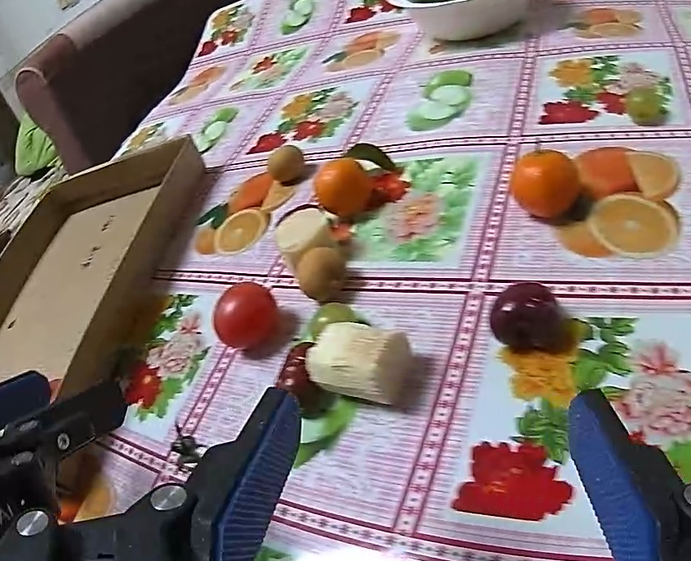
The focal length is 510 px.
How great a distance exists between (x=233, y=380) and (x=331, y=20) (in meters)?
0.48

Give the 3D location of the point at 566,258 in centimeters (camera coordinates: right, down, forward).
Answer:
(10.3, -1.0, 22.0)

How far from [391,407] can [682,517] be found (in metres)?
0.15

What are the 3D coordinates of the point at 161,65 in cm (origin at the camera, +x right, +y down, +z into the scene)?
(-66.2, -72.4, 155.5)

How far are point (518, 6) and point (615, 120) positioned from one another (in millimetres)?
183

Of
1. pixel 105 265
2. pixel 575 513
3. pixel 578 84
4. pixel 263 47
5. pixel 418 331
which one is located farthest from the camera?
pixel 263 47

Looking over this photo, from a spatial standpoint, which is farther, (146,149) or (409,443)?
(146,149)

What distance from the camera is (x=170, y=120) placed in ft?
1.85

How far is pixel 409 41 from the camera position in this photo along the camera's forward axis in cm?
46.7

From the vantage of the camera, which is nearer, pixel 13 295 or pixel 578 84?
pixel 578 84

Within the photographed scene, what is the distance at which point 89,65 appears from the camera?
130.3cm

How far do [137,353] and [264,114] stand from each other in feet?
0.90

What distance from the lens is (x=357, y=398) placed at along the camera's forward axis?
21.4cm

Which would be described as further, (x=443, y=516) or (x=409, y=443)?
(x=409, y=443)

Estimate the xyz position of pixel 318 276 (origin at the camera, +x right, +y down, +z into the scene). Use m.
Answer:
(-0.013, -0.002, 0.251)

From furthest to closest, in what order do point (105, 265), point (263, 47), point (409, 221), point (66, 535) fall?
1. point (263, 47)
2. point (105, 265)
3. point (409, 221)
4. point (66, 535)

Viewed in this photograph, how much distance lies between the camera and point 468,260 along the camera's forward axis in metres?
0.24

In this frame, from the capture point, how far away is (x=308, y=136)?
0.40 m

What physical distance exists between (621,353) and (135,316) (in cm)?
28.7

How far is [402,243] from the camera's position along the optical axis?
272 mm

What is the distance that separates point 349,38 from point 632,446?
1.778 ft

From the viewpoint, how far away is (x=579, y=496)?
0.474 feet

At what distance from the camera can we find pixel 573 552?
0.432ft
